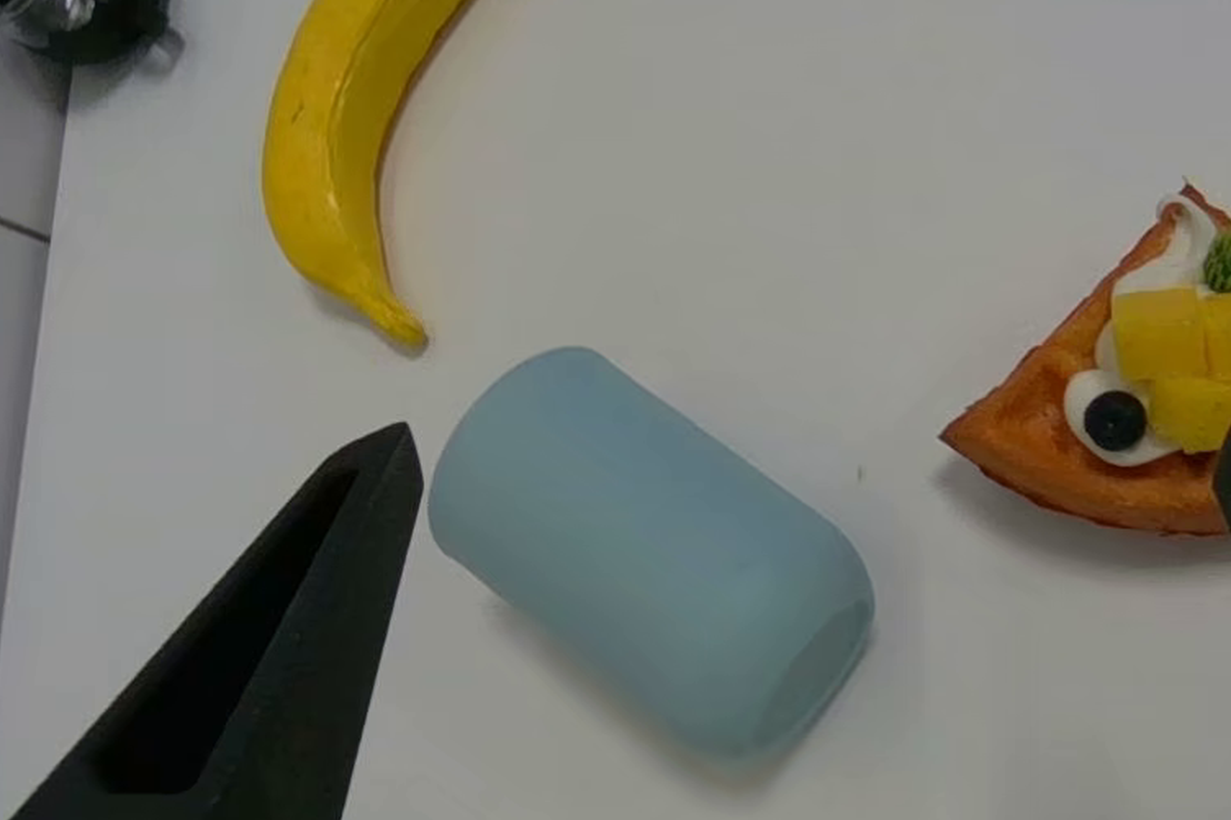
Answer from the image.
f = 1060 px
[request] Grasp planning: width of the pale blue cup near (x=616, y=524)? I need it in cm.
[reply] approx. 7 centimetres
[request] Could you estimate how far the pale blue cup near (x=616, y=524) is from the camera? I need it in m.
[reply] approx. 0.25 metres
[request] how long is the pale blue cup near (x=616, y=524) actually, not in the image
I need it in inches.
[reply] approx. 5 inches
